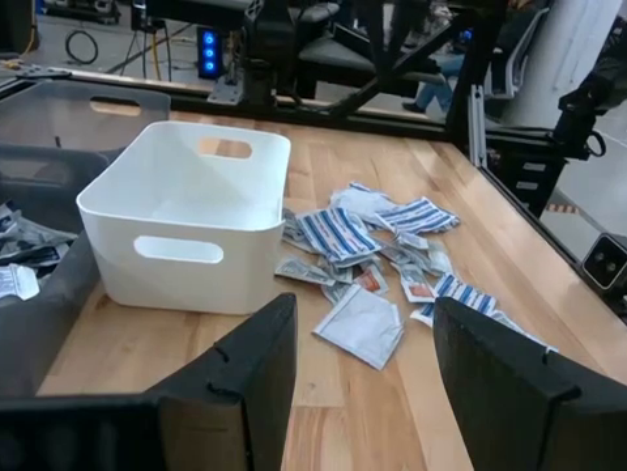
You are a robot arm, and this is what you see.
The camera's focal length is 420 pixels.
> Which is the more distant of pixel (x=247, y=336) and pixel (x=406, y=84)?
Pixel (x=406, y=84).
> Pixel (x=611, y=71) and pixel (x=176, y=292): which one is nearer to the camera?
Pixel (x=176, y=292).
> What's the camera depth reading for pixel (x=533, y=305)?
38.7 centimeters.
> Tell me how far into the scene pixel (x=383, y=301) sits, measured from the camera.
35.4 centimeters.
> What's the range from the camera to pixel (x=60, y=266)?
26.4 centimeters.
